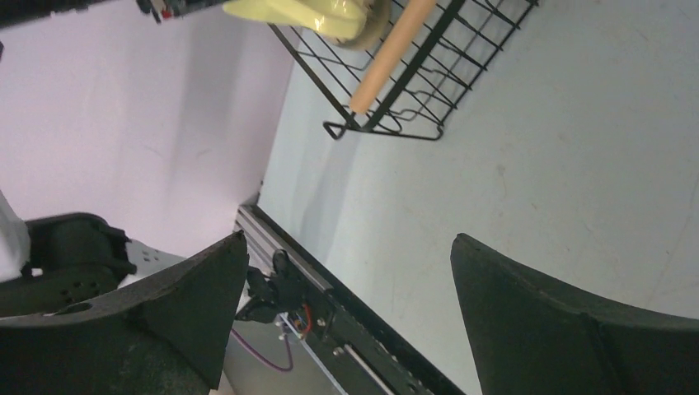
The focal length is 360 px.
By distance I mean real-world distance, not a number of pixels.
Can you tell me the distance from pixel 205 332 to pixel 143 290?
27 millimetres

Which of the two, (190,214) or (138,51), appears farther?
(190,214)

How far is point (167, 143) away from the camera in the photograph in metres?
0.71

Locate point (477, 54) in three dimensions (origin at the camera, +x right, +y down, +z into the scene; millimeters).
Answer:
(155, -177, 437)

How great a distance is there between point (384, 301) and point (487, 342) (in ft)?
1.43

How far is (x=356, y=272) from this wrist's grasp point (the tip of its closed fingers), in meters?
0.44

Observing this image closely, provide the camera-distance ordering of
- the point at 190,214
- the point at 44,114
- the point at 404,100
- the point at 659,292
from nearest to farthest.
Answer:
the point at 659,292, the point at 404,100, the point at 44,114, the point at 190,214

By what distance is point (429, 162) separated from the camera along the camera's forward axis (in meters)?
0.48

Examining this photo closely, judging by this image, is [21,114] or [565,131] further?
[21,114]

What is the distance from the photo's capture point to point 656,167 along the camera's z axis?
31.2cm

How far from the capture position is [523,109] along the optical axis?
15.68 inches

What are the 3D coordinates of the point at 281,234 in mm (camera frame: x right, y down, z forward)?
(-148, 78, 743)

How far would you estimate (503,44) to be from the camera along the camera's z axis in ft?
1.35

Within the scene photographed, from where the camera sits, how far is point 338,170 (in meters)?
0.62

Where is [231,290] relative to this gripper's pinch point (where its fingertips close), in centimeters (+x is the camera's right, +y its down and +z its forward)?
(-4.2, 1.7, -2.2)

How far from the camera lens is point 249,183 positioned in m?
0.88

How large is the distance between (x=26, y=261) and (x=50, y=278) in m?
0.03

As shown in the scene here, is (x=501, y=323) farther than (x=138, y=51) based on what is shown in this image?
No

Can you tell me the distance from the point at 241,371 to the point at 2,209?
667 mm

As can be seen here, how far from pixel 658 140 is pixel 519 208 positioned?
13.5 centimetres

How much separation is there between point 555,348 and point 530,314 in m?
0.01

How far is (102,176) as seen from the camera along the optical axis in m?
0.66

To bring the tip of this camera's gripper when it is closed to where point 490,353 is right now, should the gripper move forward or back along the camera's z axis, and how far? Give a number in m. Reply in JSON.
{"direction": "back", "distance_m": 0.042}

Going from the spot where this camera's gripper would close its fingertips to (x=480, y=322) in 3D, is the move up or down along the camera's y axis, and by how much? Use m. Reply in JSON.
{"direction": "down", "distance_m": 0.023}

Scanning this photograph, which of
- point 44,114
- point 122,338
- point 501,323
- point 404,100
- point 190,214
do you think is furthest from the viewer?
point 190,214

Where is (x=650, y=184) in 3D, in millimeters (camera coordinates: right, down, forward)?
(266, -12, 314)

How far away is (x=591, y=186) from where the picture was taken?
0.35 metres
